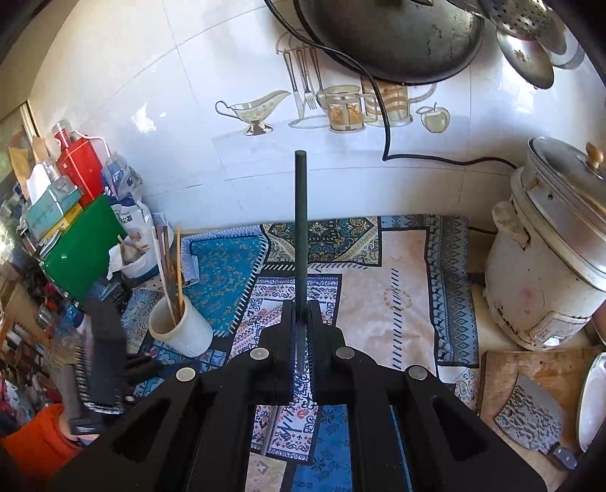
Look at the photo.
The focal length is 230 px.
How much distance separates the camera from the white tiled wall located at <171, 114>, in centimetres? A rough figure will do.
It's roughly 35 cm from the lens.
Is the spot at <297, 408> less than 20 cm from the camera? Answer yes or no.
No
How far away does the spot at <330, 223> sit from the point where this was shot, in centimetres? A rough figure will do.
Approximately 45 cm.
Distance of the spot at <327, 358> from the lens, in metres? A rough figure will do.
Its depth is about 0.08 m.
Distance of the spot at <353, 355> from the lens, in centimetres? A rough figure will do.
About 8 cm from the camera.
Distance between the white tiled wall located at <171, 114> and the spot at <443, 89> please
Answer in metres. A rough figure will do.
My estimate is 0.47 m.
